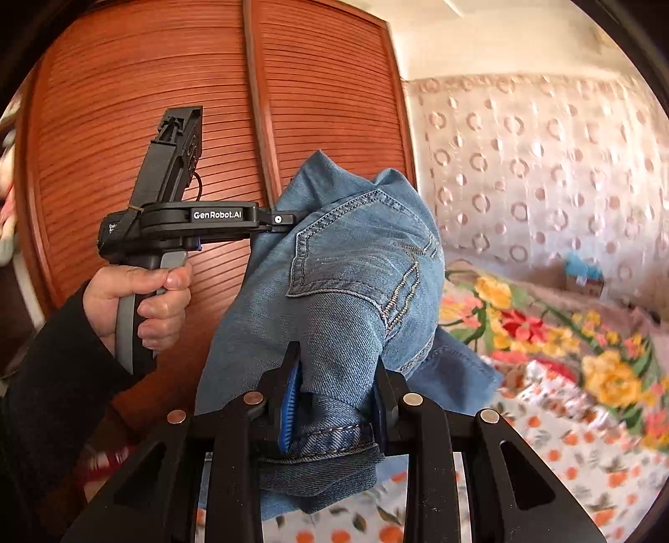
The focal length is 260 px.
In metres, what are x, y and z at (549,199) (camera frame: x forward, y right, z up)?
(1.248, 1.450, 0.607)

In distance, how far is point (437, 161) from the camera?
1.808 m

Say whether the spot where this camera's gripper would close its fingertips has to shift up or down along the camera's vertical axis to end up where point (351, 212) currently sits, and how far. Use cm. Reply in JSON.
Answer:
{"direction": "up", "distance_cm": 9.4}

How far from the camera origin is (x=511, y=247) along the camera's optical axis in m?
1.604

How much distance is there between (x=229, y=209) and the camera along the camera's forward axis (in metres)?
0.186

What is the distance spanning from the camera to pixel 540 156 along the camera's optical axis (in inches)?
46.43

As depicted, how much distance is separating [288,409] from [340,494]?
5.9 centimetres

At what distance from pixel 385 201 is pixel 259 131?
61.2 cm

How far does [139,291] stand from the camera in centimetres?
17.4

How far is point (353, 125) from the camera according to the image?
813mm

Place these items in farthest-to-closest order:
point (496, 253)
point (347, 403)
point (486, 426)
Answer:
point (496, 253)
point (347, 403)
point (486, 426)

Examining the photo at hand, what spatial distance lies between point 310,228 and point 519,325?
0.960 meters

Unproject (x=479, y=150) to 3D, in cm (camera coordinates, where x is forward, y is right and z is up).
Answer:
(151.0, 106.5, 100.4)

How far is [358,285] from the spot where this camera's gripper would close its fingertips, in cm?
4.1

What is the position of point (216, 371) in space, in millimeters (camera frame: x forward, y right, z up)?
(144, -70, -49)

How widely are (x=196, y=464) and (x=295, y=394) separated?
0.157ft

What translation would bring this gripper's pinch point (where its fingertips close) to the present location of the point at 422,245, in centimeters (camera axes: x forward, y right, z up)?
(5.2, 6.3, 6.8)

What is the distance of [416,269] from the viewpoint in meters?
0.166

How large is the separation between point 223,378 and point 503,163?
2.017 meters

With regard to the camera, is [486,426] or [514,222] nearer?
[486,426]

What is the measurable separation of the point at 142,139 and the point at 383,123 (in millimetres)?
869

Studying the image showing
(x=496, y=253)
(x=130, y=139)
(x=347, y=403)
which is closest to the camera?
(x=347, y=403)

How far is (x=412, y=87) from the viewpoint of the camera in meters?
1.669

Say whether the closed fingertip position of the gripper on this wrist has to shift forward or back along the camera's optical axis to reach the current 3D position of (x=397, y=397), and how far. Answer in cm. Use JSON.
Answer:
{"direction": "back", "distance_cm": 4.1}

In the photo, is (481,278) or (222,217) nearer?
(222,217)

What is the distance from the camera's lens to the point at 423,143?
183.3cm

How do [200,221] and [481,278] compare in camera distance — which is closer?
[200,221]
